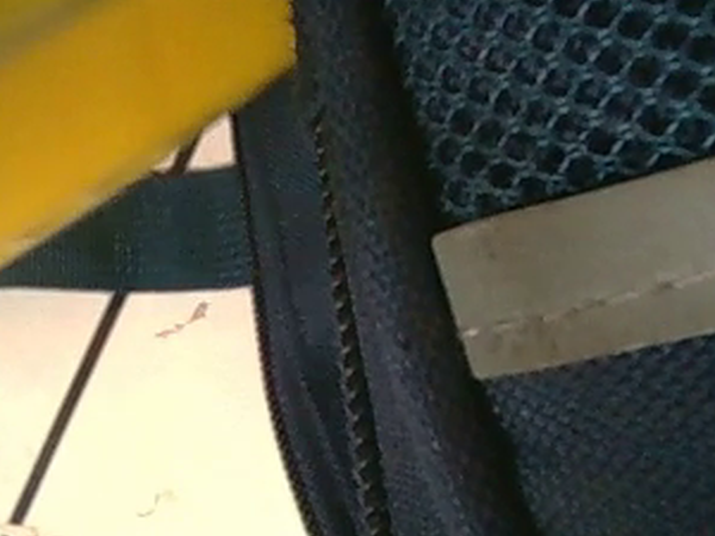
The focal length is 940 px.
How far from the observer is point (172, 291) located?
0.630 feet

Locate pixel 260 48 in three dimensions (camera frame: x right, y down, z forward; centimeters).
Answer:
(-1.1, -2.4, 10.8)

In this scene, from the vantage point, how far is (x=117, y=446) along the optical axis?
0.193m

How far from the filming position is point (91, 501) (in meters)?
0.195

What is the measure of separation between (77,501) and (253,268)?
7.2 cm

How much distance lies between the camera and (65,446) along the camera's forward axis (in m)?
0.200

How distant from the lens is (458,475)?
83 millimetres

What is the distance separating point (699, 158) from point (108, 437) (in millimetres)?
150

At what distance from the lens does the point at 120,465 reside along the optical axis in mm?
192

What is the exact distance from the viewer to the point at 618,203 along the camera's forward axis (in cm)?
7.7

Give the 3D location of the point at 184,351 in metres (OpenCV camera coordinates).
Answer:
(-0.035, 0.017, 0.189)

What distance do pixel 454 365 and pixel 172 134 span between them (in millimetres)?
45

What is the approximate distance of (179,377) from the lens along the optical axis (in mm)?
188

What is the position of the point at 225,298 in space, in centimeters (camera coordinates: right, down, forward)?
(-2.6, 0.6, 18.6)

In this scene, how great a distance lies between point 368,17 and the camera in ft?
0.292
